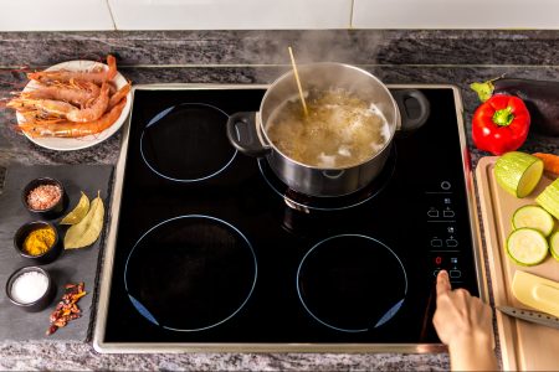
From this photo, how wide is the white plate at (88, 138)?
Approx. 17 centimeters.
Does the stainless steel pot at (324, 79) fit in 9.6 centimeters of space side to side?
No.
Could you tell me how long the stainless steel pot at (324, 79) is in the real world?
Approx. 31 centimeters.
